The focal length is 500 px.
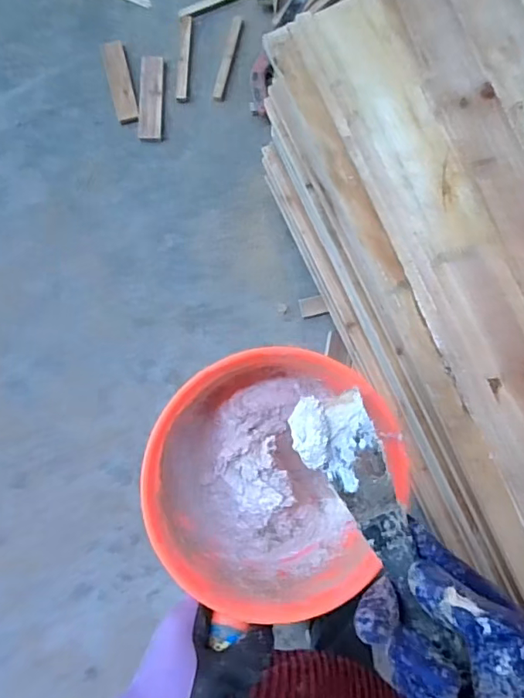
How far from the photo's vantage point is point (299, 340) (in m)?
1.087

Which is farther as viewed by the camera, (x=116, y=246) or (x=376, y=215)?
(x=116, y=246)

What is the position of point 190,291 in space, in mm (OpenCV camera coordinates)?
(-156, -126, 1102)

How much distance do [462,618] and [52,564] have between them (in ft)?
3.293

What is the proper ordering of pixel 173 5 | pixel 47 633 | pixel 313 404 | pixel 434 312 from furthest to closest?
pixel 173 5 > pixel 47 633 > pixel 434 312 > pixel 313 404

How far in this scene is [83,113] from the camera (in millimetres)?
1161

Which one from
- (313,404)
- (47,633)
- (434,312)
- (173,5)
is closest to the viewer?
(313,404)

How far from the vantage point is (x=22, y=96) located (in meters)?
1.182

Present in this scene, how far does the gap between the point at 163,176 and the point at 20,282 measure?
0.397 meters

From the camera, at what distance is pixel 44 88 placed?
3.875 feet

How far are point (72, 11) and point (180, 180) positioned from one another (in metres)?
0.514

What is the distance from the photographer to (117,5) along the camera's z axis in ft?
3.857

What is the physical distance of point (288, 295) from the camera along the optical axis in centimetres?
109.9

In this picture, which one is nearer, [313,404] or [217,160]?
[313,404]

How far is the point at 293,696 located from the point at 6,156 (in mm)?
1184

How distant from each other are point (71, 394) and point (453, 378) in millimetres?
823

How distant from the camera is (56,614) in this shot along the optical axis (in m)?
1.052

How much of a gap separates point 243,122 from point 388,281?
73.1 cm

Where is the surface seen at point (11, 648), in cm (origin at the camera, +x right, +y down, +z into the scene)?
(-51.7, 62.0, 104.4)

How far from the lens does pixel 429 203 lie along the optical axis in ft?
1.893

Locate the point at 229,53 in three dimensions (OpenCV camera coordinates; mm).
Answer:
(-75, -674, 1150)

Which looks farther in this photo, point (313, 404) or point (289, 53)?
point (289, 53)

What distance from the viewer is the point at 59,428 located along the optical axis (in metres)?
1.094
